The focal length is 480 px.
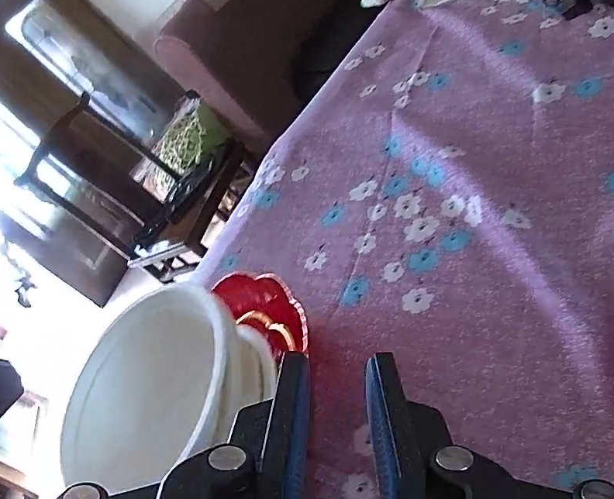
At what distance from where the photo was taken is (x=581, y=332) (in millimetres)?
197

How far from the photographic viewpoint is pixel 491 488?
67mm

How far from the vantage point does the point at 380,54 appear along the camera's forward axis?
53.8 centimetres

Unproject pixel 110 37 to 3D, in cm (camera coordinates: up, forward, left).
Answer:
(153.0, 301.6, 144.9)

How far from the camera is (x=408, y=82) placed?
0.461 meters

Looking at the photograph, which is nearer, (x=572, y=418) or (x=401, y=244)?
(x=572, y=418)

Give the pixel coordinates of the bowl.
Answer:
[153, 389]

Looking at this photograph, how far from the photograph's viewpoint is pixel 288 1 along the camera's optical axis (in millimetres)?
1464

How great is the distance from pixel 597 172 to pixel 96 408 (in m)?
0.349

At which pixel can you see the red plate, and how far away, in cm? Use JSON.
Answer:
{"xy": [262, 311], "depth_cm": 32.9}

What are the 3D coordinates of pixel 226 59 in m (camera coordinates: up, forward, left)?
(0.581, 1.366, 0.251)

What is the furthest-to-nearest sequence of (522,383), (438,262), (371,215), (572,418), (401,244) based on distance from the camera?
(371,215), (401,244), (438,262), (522,383), (572,418)

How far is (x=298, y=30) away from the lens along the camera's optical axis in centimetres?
150.5

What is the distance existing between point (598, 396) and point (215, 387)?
17.5cm

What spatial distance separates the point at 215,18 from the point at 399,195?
1.214 metres

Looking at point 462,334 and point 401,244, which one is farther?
point 401,244

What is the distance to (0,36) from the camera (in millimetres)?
2454

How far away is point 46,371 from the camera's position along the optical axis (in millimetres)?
2858

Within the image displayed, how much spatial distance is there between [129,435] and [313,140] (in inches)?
13.53
